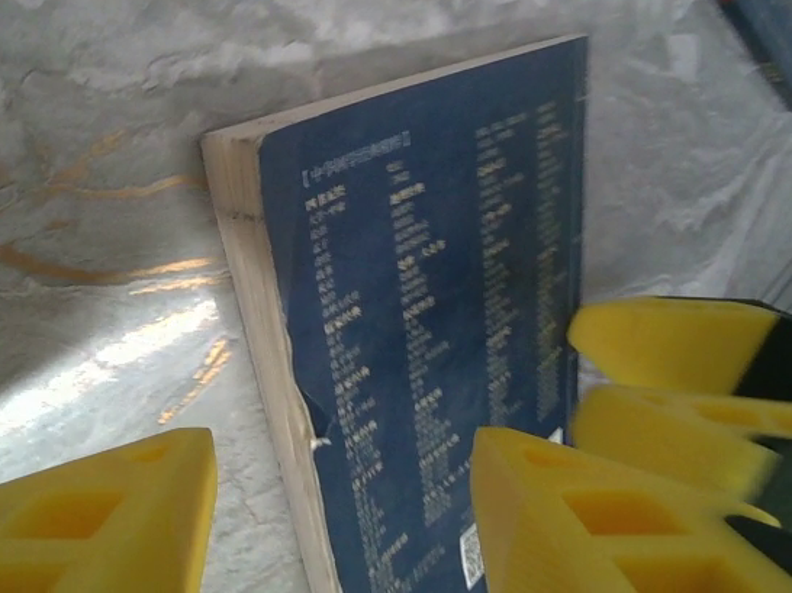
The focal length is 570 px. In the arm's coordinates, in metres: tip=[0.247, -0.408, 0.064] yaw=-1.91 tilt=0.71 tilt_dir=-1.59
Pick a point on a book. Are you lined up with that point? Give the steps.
Book: at (401, 216)
Going straight down, the gripper lands at: (211, 363)
Offset right in the image ≈ 0.042 m
Offset up in the image ≈ 0.030 m
Image right, in the arm's axes = (cos(yaw), sin(yaw)) = (cos(-1.91), sin(-1.91)) = (-0.333, -0.943)
Image up, in the arm's axes = (-sin(yaw), cos(yaw)) = (0.943, -0.333)
Move = offset right * image right + offset up * image up = 0.042 * (-0.333, -0.943) + 0.030 * (0.943, -0.333) = (0.014, -0.050) m
Target = tip + move = (0.247, -0.408) + (0.014, -0.050) = (0.261, -0.458) m
Length of the move = sqrt(0.014^2 + (-0.050)^2) = 0.052 m
Lined up (within 0.02 m)? 0.052 >= 0.02, so no
